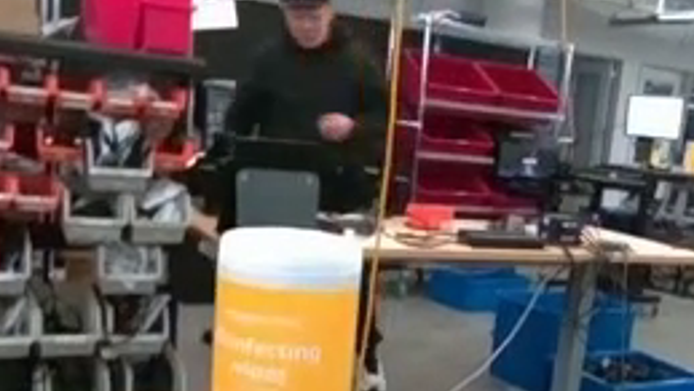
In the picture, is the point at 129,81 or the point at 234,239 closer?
the point at 234,239

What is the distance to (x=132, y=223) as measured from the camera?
2.19 meters

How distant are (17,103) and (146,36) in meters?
0.34

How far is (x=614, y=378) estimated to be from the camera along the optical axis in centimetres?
317.5

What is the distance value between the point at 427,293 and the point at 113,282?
276.0 centimetres

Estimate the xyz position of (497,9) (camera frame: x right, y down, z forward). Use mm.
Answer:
(933, -1125, 5416)

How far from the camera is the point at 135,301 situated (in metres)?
2.32

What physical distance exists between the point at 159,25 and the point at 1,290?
0.74 meters

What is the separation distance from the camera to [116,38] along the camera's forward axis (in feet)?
7.46

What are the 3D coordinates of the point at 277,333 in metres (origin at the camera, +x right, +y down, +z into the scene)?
(-0.048, 0.099, 0.622)

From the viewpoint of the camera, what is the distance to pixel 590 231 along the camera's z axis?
300.0 centimetres

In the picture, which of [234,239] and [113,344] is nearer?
[234,239]

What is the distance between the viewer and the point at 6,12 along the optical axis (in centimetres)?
218.6

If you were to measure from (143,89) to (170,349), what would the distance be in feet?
2.24

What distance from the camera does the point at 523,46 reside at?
5.25 meters

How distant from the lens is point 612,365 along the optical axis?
3232 mm

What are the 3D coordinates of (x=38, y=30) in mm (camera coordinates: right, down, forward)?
(-713, -377, 2208)

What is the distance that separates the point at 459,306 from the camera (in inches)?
180.15

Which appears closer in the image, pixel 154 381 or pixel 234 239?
pixel 234 239

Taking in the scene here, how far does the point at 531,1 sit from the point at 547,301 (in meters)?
2.65

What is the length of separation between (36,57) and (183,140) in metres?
0.40
